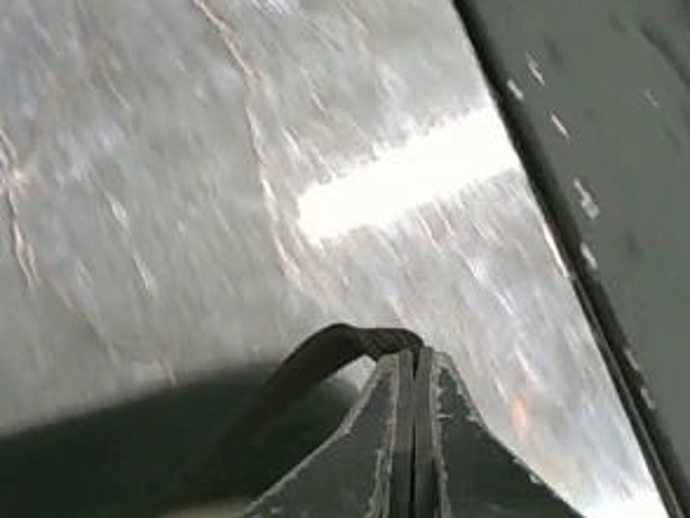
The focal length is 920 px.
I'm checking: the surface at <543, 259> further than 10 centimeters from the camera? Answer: Yes
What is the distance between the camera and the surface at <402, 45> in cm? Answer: 27.2 centimeters
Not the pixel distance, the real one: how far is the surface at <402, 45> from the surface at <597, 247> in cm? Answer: 8.3 centimeters
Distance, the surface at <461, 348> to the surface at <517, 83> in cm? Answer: 8.0 centimeters
